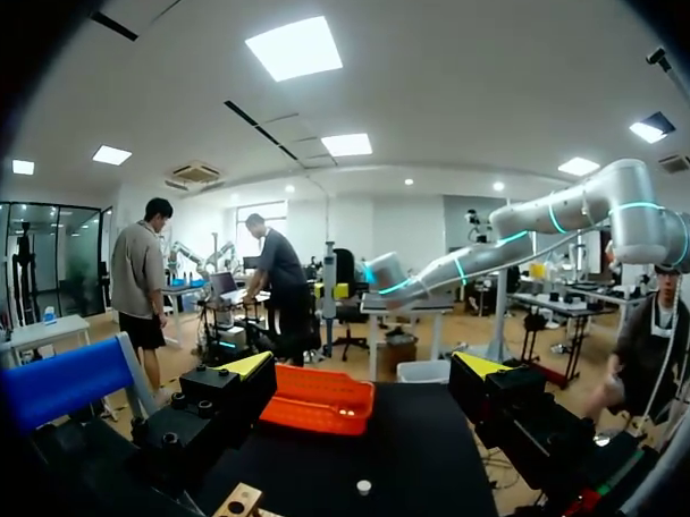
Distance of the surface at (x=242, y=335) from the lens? 2473 mm
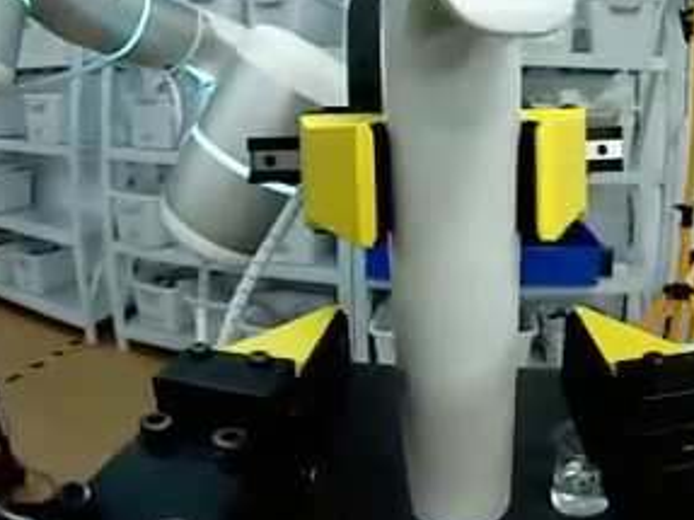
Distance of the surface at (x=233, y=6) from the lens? 1826 mm
